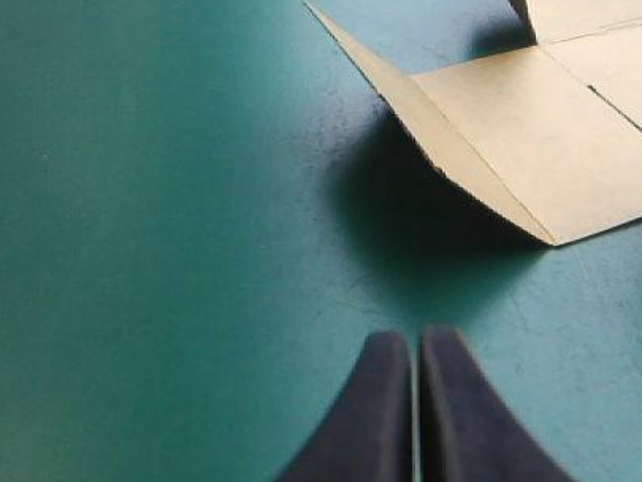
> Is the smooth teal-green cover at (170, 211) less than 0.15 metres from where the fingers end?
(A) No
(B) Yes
A
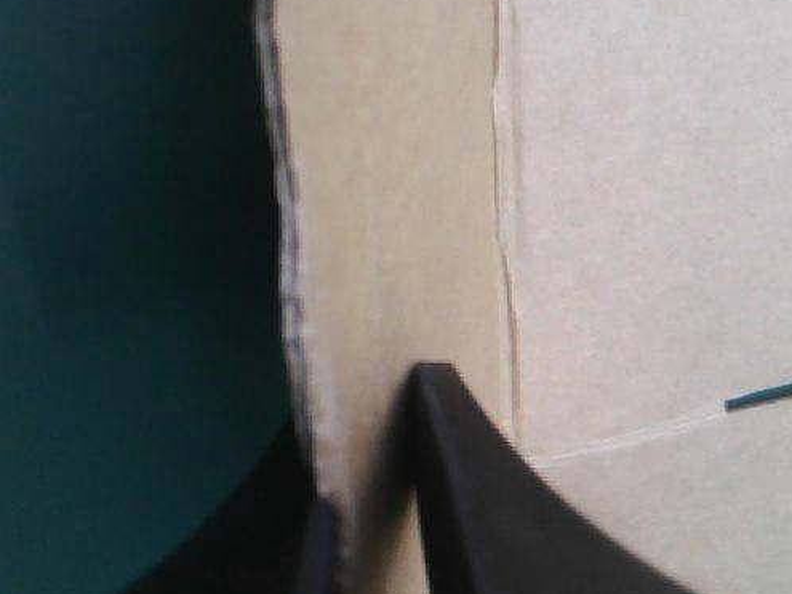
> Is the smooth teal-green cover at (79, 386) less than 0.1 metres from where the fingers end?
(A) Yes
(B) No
A
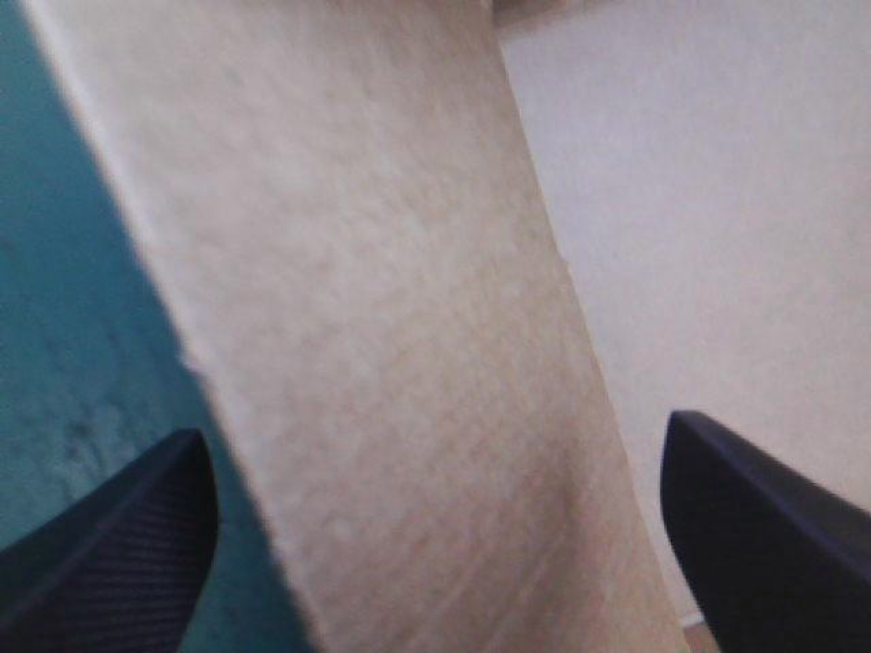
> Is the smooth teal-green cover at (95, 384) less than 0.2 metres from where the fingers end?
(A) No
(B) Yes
B
